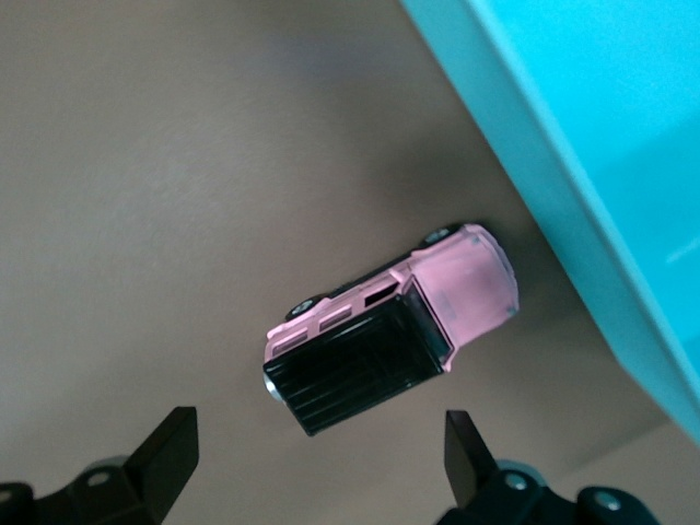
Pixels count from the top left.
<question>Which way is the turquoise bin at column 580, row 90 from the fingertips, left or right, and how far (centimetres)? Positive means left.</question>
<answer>-12.0</answer>
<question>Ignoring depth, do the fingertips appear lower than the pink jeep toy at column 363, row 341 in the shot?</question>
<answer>Yes.</answer>
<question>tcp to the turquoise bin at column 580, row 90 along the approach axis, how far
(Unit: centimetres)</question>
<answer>5.2</answer>
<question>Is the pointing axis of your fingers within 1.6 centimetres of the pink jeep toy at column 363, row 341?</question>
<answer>No.</answer>
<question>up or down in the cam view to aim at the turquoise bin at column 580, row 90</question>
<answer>up</answer>
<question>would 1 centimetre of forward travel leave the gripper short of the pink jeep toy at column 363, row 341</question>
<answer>Yes.</answer>
